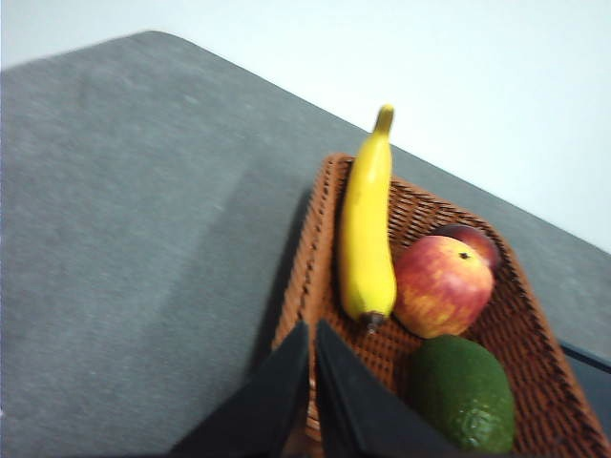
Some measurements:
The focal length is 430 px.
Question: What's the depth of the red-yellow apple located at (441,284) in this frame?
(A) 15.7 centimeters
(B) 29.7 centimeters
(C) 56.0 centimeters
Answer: (B) 29.7 centimeters

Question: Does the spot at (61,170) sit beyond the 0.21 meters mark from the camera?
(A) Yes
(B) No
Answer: (A) Yes

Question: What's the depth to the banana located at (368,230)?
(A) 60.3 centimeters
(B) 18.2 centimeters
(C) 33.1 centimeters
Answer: (C) 33.1 centimeters

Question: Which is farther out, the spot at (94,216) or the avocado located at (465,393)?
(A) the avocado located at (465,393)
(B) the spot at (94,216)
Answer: (B) the spot at (94,216)

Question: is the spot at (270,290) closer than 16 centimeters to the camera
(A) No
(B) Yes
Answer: (A) No

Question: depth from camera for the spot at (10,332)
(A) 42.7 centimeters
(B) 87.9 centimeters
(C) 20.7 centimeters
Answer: (C) 20.7 centimeters

